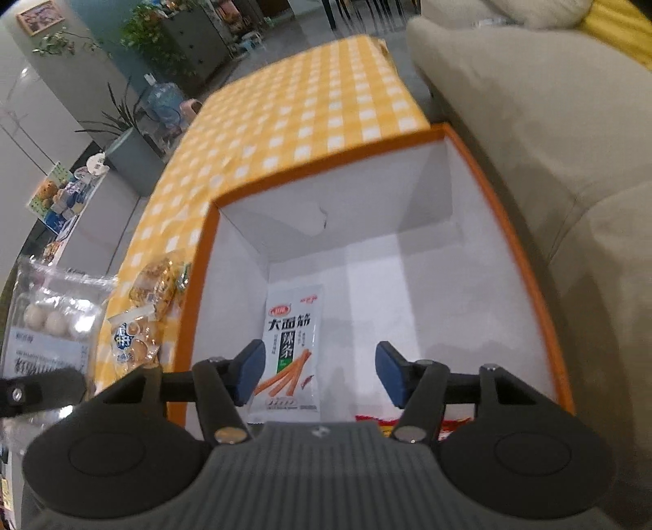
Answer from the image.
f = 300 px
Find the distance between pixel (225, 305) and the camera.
24.1 cm.
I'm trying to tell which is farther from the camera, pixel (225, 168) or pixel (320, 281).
Pixel (225, 168).
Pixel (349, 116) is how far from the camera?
45.4 cm.
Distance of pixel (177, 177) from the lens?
58.5 cm.
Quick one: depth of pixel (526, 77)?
38.2 cm.
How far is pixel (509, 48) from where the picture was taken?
44.7 cm.
